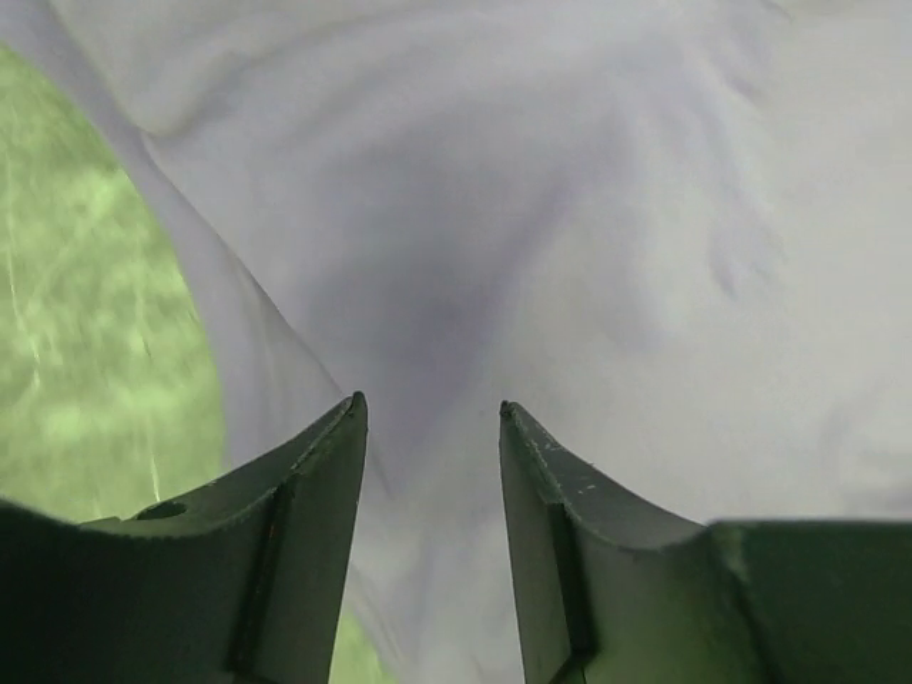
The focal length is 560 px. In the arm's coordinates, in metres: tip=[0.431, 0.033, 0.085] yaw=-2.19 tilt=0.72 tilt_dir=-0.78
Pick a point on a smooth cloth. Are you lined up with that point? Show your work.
Smooth cloth: pixel (619, 217)
Spot straight below the gripper: (416, 361)
Gap right in the image ≈ 0.078 m
Gap up in the image ≈ 0.056 m
Image right, in the arm's axes = (cos(yaw), sin(yaw)) = (cos(-2.19), sin(-2.19)) = (-0.580, -0.814)
Image up, in the arm's axes = (-sin(yaw), cos(yaw)) = (0.814, -0.580)
Move = gap right × image right + gap up × image up = 0.078 × (-0.580, -0.814) + 0.056 × (0.814, -0.580) = (0.000, -0.096) m
New position = tip + move = (0.431, 0.033) + (0.000, -0.096) = (0.431, -0.063) m
Distance to move = √(0.000² + (-0.096)²) = 0.096 m
Lined up (within 0.02 m)? 0.096 ≥ 0.02, so no
